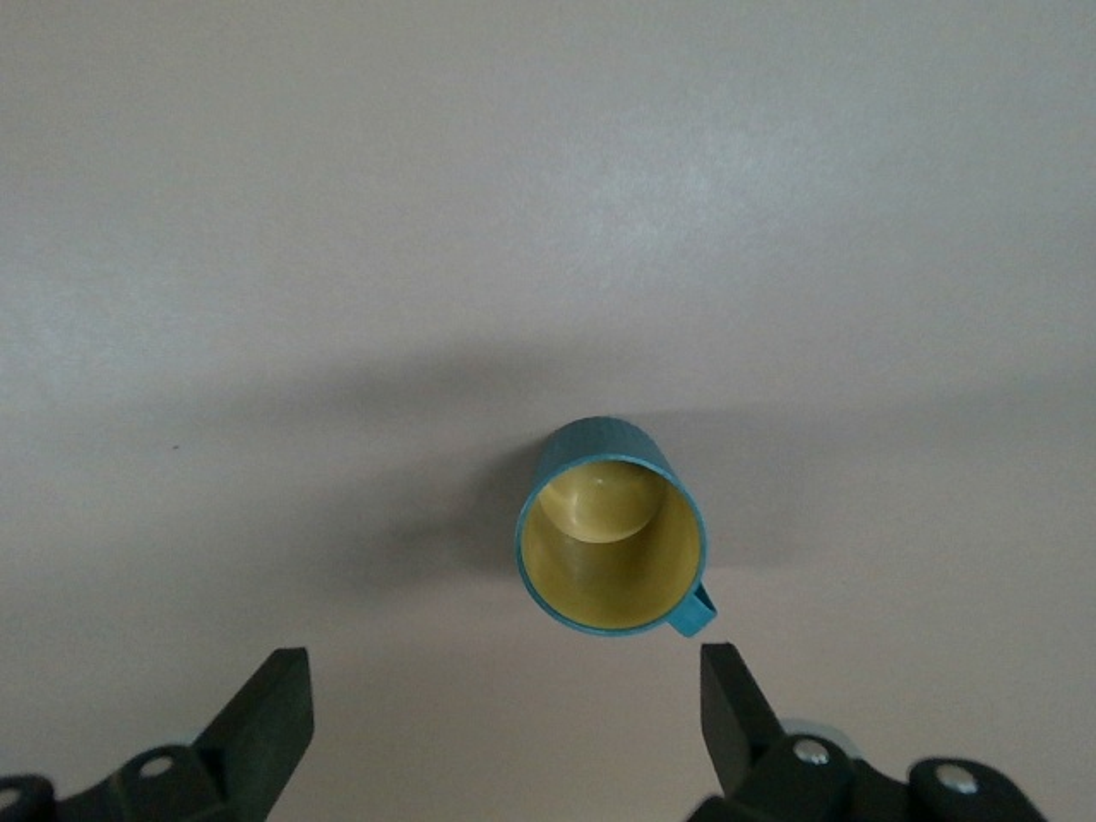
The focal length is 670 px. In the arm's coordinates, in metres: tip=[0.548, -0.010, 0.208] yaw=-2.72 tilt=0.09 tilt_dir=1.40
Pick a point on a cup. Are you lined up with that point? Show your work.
Cup: at (610, 543)
Spot straight below the gripper: (545, 460)
Offset right in the picture ≈ 0.035 m
Offset up in the picture ≈ -0.056 m
Picture right, in the arm's axes = (cos(yaw), sin(yaw)) = (cos(-2.72), sin(-2.72)) = (-0.912, -0.409)
Picture up, in the arm's axes = (-sin(yaw), cos(yaw)) = (0.409, -0.912)
Move = offset right × picture right + offset up × picture up = 0.035 × (-0.912, -0.409) + (-0.056) × (0.409, -0.912) = (-0.055, 0.037) m
Target = tip + move = (0.548, -0.010) + (-0.055, 0.037) = (0.493, 0.027) m
Distance to move = √((-0.055)² + 0.037²) = 0.066 m
Lined up (within 0.02 m)? 0.066 ≥ 0.02, so no
